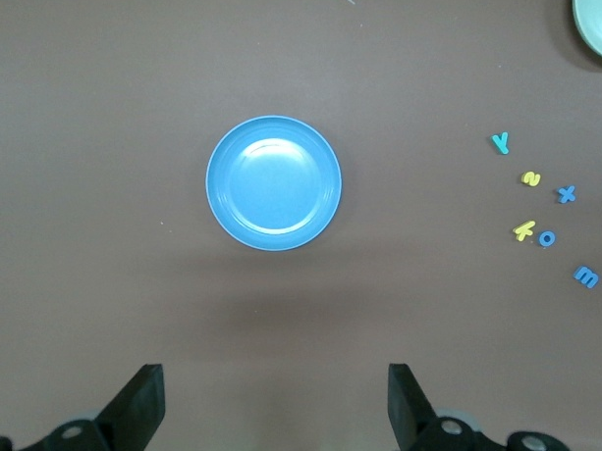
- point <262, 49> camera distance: 551 mm.
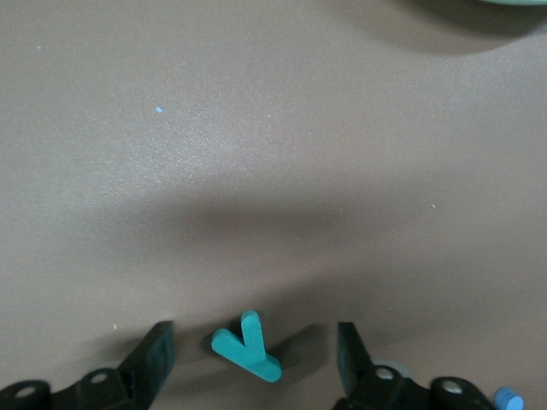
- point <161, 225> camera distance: 145 mm.
